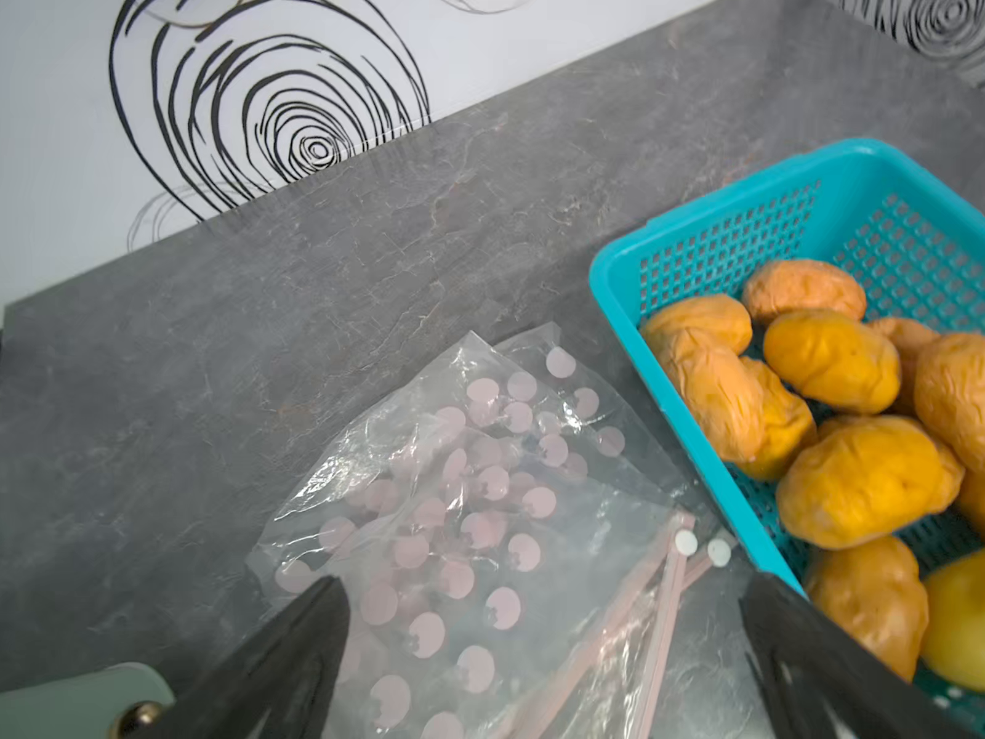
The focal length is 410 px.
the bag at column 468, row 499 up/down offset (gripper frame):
Down by 15 centimetres.
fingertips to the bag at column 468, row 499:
25 centimetres.
